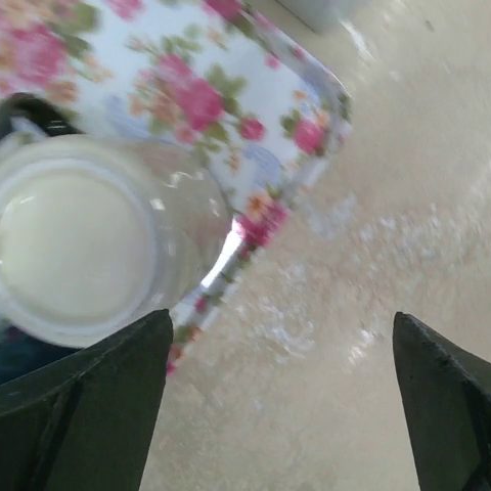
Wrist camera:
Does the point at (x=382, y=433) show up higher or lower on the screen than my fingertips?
lower

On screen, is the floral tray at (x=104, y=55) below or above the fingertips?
above

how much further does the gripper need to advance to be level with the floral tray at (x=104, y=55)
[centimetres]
14.7

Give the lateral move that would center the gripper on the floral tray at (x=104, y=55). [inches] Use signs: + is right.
-3.8

